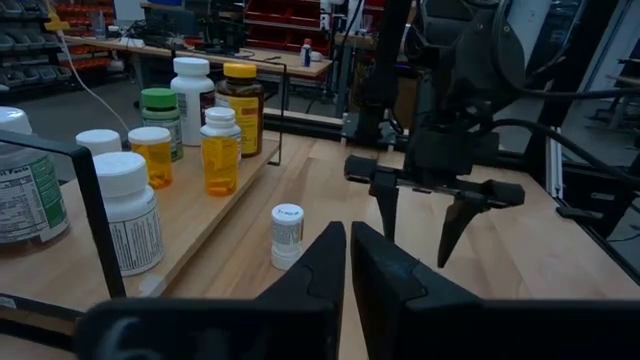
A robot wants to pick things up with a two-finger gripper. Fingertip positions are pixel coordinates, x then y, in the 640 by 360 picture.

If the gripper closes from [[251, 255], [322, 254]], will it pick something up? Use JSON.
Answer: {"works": false, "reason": "misses"}

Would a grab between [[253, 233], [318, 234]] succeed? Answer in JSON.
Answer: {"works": true}

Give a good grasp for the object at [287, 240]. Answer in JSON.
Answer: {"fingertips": [[261, 233], [311, 236]]}

